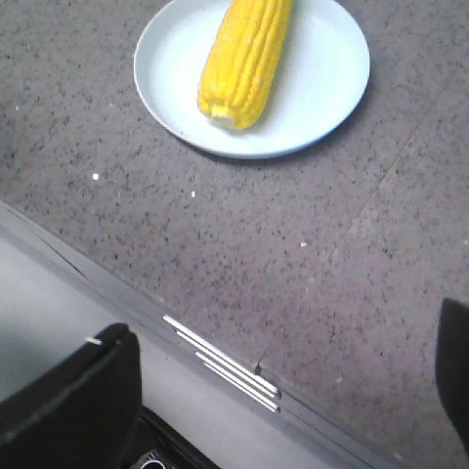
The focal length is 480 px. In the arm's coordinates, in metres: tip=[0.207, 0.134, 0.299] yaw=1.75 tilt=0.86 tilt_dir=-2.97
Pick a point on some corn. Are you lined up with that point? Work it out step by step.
Corn: at (244, 54)
Spot straight below the gripper: (293, 433)
Gap right in the picture: about -0.030 m
Gap up in the picture: about 0.244 m
Picture right, in the arm's axes = (cos(yaw), sin(yaw)) = (cos(1.75), sin(1.75)) = (-0.178, 0.984)
Picture up, in the arm's axes = (-sin(yaw), cos(yaw)) = (-0.984, -0.178)
Move = gap right * picture right + gap up * picture up = -0.030 * (-0.178, 0.984) + 0.244 * (-0.984, -0.178) = (-0.235, -0.073) m
Goal = tip + move = (0.207, 0.134) + (-0.235, -0.073) = (-0.028, 0.061) m
Length of the move = sqrt((-0.235)^2 + (-0.073)^2) = 0.246 m
Lined up (within 0.02 m)? 0.246 >= 0.02, so no
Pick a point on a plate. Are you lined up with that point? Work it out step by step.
Plate: at (320, 80)
Spot straight below the gripper: (293, 433)
Gap right in the picture: about 0.028 m
Gap up in the picture: about 0.263 m
Picture right, in the arm's axes = (cos(yaw), sin(yaw)) = (cos(1.75), sin(1.75)) = (-0.178, 0.984)
Picture up, in the arm's axes = (-sin(yaw), cos(yaw)) = (-0.984, -0.178)
Move = gap right * picture right + gap up * picture up = 0.028 * (-0.178, 0.984) + 0.263 * (-0.984, -0.178) = (-0.264, -0.019) m
Goal = tip + move = (0.207, 0.134) + (-0.264, -0.019) = (-0.057, 0.115) m
Length of the move = sqrt((-0.264)^2 + (-0.019)^2) = 0.265 m
Lined up (within 0.02 m)? 0.265 >= 0.02, so no
